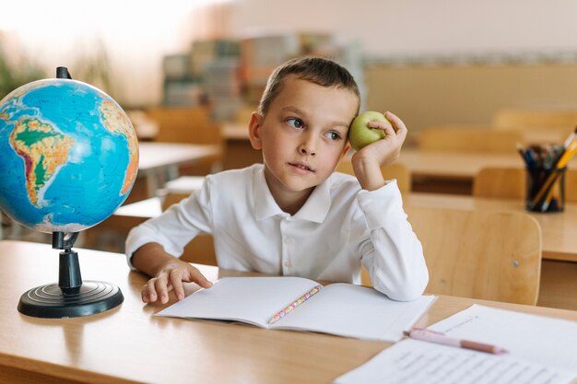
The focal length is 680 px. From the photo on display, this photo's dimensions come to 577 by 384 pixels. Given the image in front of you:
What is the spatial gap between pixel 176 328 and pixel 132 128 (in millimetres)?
378

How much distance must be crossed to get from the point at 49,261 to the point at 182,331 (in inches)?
23.5

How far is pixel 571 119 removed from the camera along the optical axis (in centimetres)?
488

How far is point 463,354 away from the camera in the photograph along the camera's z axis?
0.96 meters

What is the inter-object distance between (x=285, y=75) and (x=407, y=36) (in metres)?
5.41

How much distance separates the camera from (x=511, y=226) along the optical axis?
1556 mm

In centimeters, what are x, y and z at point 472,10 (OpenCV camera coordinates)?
(170, -168, 627)

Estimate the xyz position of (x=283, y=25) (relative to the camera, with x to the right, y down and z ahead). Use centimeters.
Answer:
(-5, -181, 735)

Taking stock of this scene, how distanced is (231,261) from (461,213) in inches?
22.2

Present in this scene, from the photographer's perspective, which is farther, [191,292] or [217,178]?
[217,178]

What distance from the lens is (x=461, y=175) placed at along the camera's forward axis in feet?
9.74

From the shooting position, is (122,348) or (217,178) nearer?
(122,348)

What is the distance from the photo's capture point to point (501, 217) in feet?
5.16

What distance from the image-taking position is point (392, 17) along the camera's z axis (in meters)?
6.66

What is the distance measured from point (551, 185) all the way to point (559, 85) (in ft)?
14.0

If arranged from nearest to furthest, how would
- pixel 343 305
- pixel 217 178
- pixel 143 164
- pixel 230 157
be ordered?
1. pixel 343 305
2. pixel 217 178
3. pixel 143 164
4. pixel 230 157

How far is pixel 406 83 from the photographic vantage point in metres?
6.70

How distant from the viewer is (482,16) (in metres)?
6.24

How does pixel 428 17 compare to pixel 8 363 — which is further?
pixel 428 17

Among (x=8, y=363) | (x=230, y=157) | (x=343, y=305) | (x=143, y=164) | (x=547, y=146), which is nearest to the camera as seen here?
(x=8, y=363)

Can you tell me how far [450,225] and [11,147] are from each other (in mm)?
1009

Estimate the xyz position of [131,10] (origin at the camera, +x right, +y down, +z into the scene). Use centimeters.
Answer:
(-159, -183, 684)

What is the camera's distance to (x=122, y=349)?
1010mm
